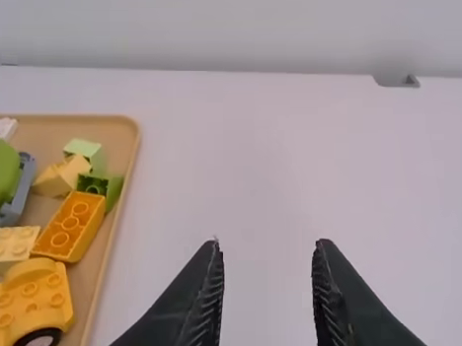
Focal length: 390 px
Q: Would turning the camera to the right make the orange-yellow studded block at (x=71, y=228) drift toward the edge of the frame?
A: Yes.
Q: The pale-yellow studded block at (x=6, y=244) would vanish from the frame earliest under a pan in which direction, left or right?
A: Right.
